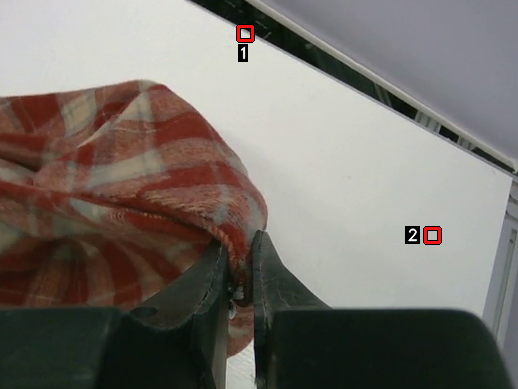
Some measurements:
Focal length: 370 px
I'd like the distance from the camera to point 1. 54cm
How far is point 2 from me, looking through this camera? 47cm
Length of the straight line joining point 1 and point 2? 38cm
